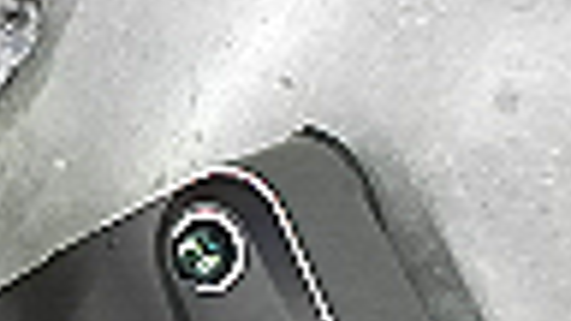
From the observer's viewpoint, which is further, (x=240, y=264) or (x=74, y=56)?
(x=74, y=56)

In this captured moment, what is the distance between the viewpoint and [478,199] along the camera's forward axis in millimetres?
548

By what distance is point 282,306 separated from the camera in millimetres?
319

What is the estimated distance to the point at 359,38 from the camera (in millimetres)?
591

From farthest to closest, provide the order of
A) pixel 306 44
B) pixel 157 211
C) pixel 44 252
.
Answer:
pixel 44 252
pixel 306 44
pixel 157 211

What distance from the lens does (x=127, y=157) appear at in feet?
2.301

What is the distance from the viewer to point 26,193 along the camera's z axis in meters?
0.770

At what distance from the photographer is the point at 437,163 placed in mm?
562

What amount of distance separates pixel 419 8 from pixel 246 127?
0.718 ft

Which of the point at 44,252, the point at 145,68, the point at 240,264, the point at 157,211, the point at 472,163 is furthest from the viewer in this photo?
the point at 44,252

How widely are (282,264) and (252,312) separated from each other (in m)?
0.036

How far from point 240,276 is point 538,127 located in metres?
0.341

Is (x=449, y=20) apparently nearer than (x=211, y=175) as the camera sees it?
No

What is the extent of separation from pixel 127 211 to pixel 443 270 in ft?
1.298

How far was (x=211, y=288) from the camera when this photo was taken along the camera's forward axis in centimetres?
33.5

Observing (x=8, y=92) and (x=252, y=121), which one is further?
(x=8, y=92)

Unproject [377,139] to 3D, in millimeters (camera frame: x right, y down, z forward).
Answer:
(94, -21, 584)

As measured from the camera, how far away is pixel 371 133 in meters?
0.586

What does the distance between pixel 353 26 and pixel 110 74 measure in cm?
32.9

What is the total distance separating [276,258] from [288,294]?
22 mm

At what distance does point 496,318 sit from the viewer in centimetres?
53.9

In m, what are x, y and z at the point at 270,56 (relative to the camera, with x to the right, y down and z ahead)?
(-0.019, -0.118, 0.628)

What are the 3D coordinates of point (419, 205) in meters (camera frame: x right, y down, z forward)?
(0.133, 0.046, 0.567)
